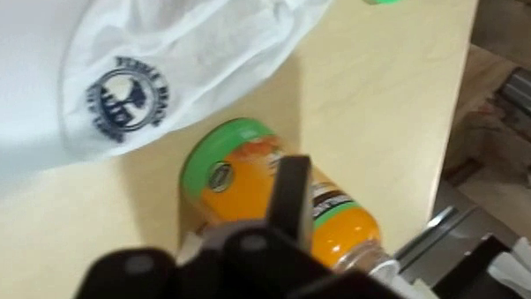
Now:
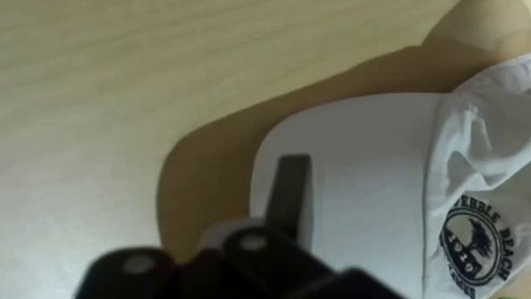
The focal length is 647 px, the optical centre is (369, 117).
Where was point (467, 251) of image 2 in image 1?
[121, 105]
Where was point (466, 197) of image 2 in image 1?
[130, 59]
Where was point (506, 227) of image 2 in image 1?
[165, 84]
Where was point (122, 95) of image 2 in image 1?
out of view
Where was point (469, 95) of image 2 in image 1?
out of view
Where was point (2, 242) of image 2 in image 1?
out of view
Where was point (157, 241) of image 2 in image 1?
out of view
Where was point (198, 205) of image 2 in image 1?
out of view
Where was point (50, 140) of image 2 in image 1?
out of view
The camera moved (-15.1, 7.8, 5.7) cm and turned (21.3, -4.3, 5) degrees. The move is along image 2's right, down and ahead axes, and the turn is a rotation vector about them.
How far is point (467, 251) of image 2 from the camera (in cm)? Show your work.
Same point in image 1: (121, 105)
Lens distortion: small
With the camera's turn undone = (121, 105) rotated by (-21.3, 4.3, -5) degrees = (171, 374)
Disparity in x = 171 − 467 = -296 px
Pixels from centre = 171 − 369 = -198 px
Depth = (focal length × move right − pixels from centre × move ahead) / disparity = (647 × (-15.1) − (-198) × 5.7) / (-296) = (-9769.7 − (-1128.6)) / (-296) = -8641.1 / (-296) = 29.2 cm
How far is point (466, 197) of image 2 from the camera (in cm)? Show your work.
Same point in image 1: (130, 59)
Lens distortion: small
With the camera's turn undone = (130, 59) rotated by (-21.3, 4.3, -5) degrees = (182, 323)
Disparity in x = 182 − 466 = -284 px
Pixels from centre = 182 − 369 = -187 px
Depth = (focal length × move right − pixels from centre × move ahead) / disparity = (647 × (-15.1) − (-187) × 5.7) / (-284) = (-9769.7 − (-1065.9)) / (-284) = -8703.8 / (-284) = 30.6 cm
